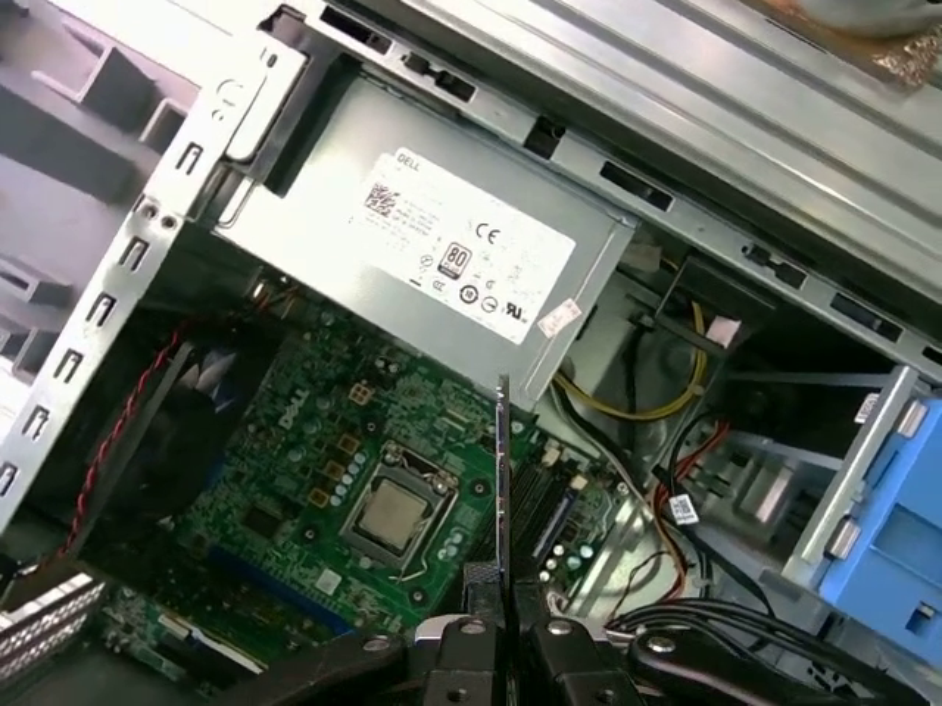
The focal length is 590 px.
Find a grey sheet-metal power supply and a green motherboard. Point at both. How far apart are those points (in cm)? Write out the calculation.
Grey sheet-metal power supply: at (429, 237), depth ≈ 21.1 cm
Green motherboard: at (311, 471), depth ≈ 35.1 cm
Gap across the image ≈ 13.7 cm
Depth gap = 35.1 − 21.1 = 14.0 cm
Distance = √(gap across the image² + depth gap²) = √(13.7² + 14.0²) = 19.6 cm
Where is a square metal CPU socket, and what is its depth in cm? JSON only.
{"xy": [393, 515], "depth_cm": 34.5}
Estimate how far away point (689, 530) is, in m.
0.278
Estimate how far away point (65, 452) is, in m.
0.206
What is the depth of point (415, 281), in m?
0.211
